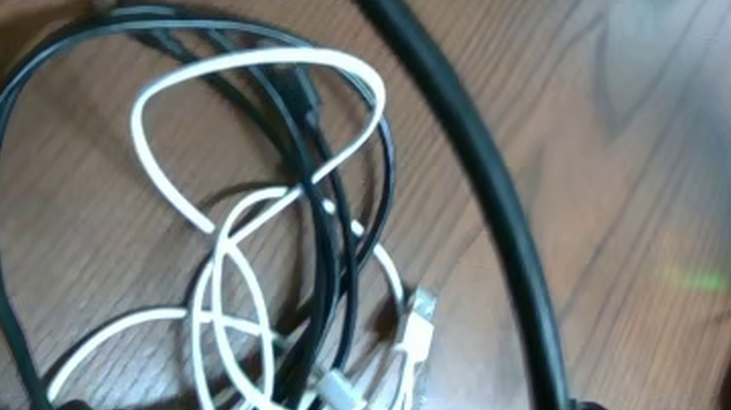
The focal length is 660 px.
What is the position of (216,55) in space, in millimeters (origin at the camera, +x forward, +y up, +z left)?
(230, 53, 53)

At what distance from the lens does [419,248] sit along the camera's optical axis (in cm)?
27.4

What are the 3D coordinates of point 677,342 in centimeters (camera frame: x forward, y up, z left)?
(36.5, -7.4, -16.9)

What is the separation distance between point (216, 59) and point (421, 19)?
99 mm

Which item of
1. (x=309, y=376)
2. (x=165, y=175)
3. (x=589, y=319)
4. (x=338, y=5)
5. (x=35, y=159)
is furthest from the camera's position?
(x=589, y=319)

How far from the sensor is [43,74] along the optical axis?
7.84 inches

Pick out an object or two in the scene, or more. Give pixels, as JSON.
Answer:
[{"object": "white cable", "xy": [212, 279]}]

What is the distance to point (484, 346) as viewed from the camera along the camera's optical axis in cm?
29.0

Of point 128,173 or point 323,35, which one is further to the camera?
point 323,35

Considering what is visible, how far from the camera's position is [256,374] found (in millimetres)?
232

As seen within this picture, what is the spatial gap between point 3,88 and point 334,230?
0.119 metres

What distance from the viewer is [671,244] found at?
366mm

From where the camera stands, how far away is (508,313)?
299 mm

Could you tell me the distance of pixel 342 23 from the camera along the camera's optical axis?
26.0cm

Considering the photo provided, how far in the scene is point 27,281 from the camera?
193mm

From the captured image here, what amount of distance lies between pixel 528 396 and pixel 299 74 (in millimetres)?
177

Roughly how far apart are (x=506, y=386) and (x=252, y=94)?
169mm

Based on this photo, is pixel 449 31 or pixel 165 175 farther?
pixel 449 31
